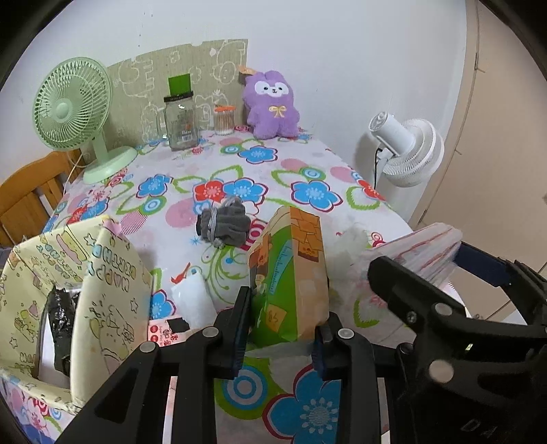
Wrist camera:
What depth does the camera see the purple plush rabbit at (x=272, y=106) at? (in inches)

17.7

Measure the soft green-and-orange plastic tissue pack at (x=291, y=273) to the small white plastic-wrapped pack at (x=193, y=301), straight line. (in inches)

4.8

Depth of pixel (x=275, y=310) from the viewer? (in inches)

3.5

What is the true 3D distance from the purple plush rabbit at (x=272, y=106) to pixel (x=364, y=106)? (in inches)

16.8

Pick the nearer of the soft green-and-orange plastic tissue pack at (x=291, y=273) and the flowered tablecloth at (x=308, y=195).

soft green-and-orange plastic tissue pack

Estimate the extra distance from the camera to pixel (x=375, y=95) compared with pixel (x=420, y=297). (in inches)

21.0

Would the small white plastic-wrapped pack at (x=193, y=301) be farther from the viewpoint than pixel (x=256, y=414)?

Yes.

